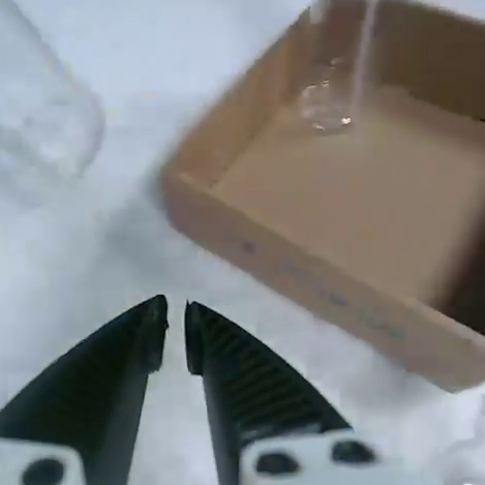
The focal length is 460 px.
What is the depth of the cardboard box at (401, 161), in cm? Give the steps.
Actual span: about 17.4 cm
Edges: (312, 310), (484, 25)
Span in the image = sqrt((484 - 312)^2 + (310 - 25)^2) = 333 px
Distance = focal length * actual span / span in the image = 460 * 17.4 / 333 = 24.0 cm
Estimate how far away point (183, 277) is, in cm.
24.0
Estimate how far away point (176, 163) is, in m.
0.223
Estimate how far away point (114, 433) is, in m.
0.088
